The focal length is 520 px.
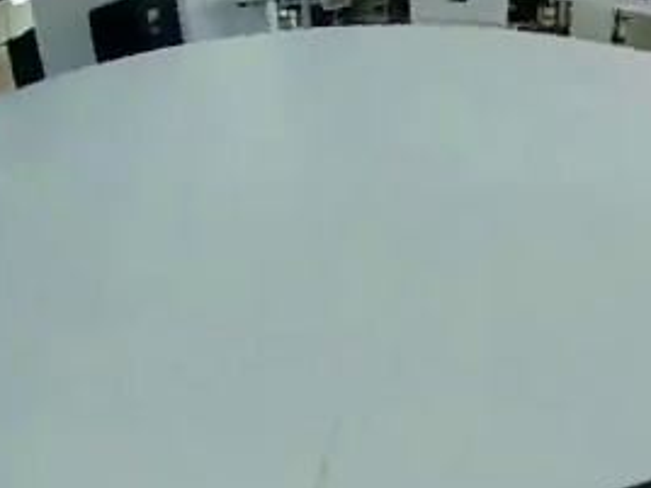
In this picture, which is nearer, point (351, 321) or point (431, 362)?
point (431, 362)

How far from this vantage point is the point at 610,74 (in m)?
0.529

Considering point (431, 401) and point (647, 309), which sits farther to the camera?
point (647, 309)

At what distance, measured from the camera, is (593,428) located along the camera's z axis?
138 millimetres

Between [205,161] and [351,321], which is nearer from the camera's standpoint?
[351,321]

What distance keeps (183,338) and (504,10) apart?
2109 millimetres

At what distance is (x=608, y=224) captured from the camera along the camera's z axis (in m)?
0.241

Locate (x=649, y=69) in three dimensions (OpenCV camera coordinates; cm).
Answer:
(42.5, -27.2, 58.1)

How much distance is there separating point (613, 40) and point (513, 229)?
4.721m

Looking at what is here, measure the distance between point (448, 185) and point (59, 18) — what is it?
2616 mm

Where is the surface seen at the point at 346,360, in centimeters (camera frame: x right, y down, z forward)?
(0.7, 4.1, 17.9)

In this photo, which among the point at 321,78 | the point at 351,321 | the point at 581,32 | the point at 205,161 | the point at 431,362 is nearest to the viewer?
the point at 431,362

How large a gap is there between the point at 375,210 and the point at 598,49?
2.014ft

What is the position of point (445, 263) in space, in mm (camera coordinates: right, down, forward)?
(53, 8, 223)

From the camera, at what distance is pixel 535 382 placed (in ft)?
0.519

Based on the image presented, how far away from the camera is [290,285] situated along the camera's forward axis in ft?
0.728

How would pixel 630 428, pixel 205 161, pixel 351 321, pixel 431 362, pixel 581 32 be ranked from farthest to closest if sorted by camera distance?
pixel 581 32, pixel 205 161, pixel 351 321, pixel 431 362, pixel 630 428

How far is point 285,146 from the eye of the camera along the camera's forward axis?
365mm

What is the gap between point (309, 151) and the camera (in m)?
0.350

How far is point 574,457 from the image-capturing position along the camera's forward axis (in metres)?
0.131

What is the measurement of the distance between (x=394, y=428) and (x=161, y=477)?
78mm

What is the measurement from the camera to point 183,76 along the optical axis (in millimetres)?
657

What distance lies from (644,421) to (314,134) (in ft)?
0.992
